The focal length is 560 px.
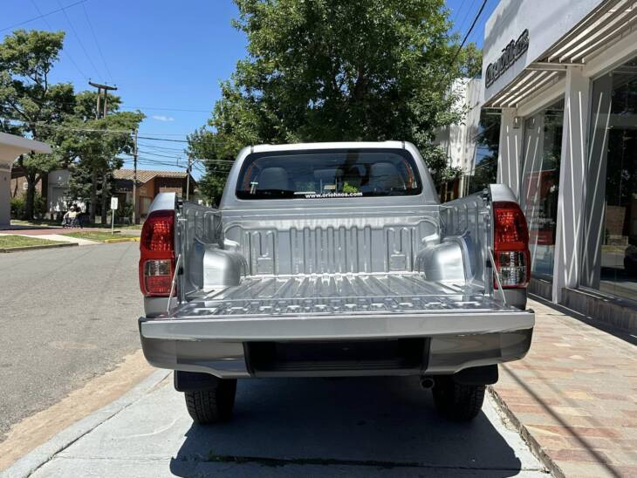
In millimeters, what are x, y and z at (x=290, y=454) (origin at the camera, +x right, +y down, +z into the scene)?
(-176, 1332, 3484)

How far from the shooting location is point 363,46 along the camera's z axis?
12828 mm

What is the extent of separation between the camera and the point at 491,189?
10.5ft

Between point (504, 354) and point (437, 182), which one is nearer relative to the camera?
point (504, 354)

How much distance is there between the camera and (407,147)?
480cm

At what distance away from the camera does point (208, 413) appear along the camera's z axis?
12.5 feet

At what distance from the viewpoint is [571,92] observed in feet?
27.8

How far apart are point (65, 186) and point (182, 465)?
166 feet

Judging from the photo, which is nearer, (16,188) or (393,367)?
(393,367)

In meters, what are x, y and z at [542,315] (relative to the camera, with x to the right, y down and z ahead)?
(3.15, 1.07, 7.92)

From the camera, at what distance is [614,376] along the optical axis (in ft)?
16.2

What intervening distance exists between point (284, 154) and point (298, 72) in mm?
9388

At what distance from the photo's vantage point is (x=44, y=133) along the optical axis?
3778cm

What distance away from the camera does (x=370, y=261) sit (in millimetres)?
4223

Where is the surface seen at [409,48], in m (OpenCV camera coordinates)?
(2.38, -4.97, 14.68)

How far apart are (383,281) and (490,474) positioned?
1.35 meters

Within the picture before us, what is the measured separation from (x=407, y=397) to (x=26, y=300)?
7.06 meters

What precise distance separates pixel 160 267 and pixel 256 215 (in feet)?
4.08

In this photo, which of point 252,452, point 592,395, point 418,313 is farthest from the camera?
point 592,395

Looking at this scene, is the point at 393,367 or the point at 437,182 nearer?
the point at 393,367

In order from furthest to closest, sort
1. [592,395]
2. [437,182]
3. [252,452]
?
[437,182] → [592,395] → [252,452]

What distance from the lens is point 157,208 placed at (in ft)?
10.2

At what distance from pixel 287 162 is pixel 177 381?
2.33 m
